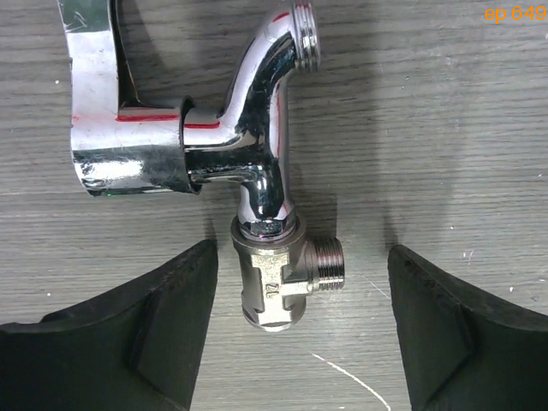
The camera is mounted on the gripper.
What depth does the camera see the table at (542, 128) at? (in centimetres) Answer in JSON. {"result_cm": 11.4}
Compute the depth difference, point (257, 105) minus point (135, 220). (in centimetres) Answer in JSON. {"result_cm": -5.0}
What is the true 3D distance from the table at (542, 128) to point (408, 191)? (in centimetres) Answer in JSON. {"result_cm": 4.7}
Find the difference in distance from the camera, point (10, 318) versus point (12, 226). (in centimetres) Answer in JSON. {"result_cm": 3.4}
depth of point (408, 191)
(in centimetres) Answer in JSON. {"result_cm": 13.1}
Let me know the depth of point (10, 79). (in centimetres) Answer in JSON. {"result_cm": 11.8}
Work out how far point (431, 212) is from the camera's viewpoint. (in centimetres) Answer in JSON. {"result_cm": 13.6}
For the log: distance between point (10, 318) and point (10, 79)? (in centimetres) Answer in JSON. {"result_cm": 12.4}
